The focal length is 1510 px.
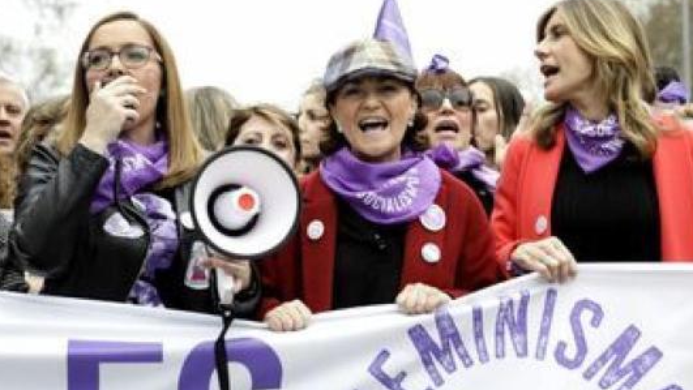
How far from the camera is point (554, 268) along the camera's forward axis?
4124mm

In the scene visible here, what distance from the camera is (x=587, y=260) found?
4.45 metres

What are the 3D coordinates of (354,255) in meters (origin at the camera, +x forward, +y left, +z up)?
(4.25, -0.02, -0.17)

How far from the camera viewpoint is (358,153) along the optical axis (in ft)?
14.4

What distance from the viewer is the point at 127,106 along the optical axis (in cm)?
409

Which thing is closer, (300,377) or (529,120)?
(300,377)

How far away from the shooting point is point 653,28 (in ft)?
137

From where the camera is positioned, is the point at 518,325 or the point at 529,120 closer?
the point at 518,325

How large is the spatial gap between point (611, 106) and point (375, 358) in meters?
1.10

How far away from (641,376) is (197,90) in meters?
2.54

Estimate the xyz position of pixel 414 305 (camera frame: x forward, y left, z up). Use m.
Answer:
(4.10, -0.18, -0.30)

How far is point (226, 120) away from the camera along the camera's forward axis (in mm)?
5880

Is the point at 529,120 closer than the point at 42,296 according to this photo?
No

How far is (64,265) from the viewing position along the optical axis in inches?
157

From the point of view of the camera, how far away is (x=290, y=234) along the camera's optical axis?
3.73 meters

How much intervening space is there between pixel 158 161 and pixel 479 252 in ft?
3.16

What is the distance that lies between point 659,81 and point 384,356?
333 centimetres

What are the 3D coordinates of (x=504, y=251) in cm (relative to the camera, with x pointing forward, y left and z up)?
(432, -45, -16)

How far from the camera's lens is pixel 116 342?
414cm

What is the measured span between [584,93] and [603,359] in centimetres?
86

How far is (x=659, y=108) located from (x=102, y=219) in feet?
6.10
